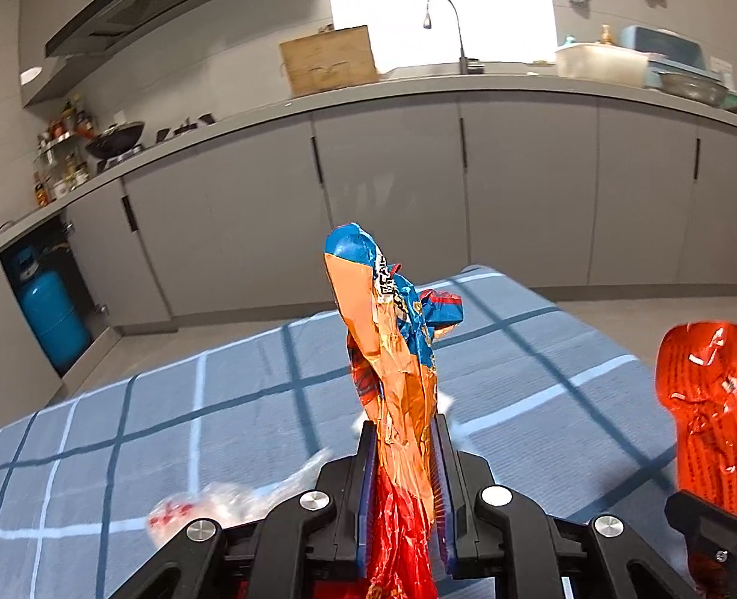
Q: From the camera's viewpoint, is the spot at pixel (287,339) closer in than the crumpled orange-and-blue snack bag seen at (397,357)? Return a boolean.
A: false
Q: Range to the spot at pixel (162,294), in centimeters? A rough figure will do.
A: Roughly 141 cm from the viewpoint.
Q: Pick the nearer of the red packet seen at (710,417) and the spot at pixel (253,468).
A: The red packet seen at (710,417).
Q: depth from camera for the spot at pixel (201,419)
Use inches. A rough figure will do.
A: The depth is 12 in.
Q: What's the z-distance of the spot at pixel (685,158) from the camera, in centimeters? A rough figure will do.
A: That's 82 cm.
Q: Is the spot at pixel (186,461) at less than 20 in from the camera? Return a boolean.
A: true
